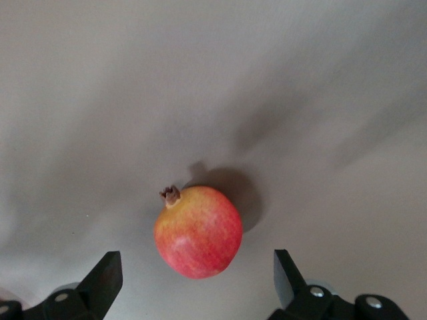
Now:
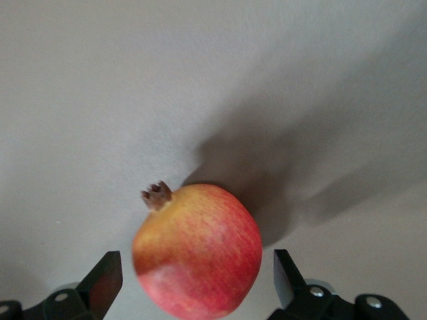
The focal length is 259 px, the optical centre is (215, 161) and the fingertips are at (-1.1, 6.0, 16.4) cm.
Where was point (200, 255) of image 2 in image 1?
[200, 233]
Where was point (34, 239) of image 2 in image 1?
[67, 229]
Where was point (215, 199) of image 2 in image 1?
[210, 196]
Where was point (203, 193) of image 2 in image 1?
[201, 192]
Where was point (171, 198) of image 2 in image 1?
[180, 196]
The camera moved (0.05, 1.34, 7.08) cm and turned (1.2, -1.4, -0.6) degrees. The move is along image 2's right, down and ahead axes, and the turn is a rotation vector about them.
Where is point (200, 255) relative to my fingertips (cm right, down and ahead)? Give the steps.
In image 1: (200, 233)
Lens distortion: small
Corrected for the turn = (200, 233) rotated by (-1.2, 1.4, 0.6) degrees = (205, 239)
Disparity in y = 239 − 255 = -16 px
Pixels from centre = 239 − 161 = 78 px
Depth = (focal length × move down − pixels from centre × move ahead) ÷ disparity = (259 × 1.34 − 78 × 7.08) ÷ (-16) = (347.06 − 552.24) ÷ (-16) = -205.18 ÷ (-16) = 12.8 cm
Right of the camera = (x − centre x) × depth ÷ focal length = (200 − 215) × 12.8 ÷ 259 = -0.7 cm
Down from the camera = (y − centre y) × depth ÷ focal length = (255 − 161) × 12.8 ÷ 259 = 4.6 cm
Offset = (right, down, depth) − fingertips = (-0.7, 4.6, 12.8) − (-1.1, 6.0, 16.4) = (0.4, -1.4, -3.6) cm
Is that point where the fingertips would close? maybe
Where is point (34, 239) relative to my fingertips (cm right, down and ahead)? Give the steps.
In image 1: (67, 229)
Lens distortion: small
Corrected for the turn = (67, 229) rotated by (-1.2, 1.4, 0.6) degrees = (74, 232)
Disparity in x = 74 − 34 = 40 px
Pixels from centre = 74 − 215 = -141 px
Depth = (focal length × move right − pixels from centre × move ahead) ÷ disparity = (259 × 0.05 − (-141) × 7.08) ÷ 40 = (12.95 − (-998.28)) ÷ 40 = 1011.23 ÷ 40 = 25.3 cm
Right of the camera ≈ -17.9 cm
Down from the camera ≈ 7.8 cm
Offset = (right, down, depth) − fingertips = (-17.9, 7.8, 25.3) − (-1.1, 6.0, 16.4) = (-16.8, 1.8, 8.9) cm
Is that point where the fingertips would close? no
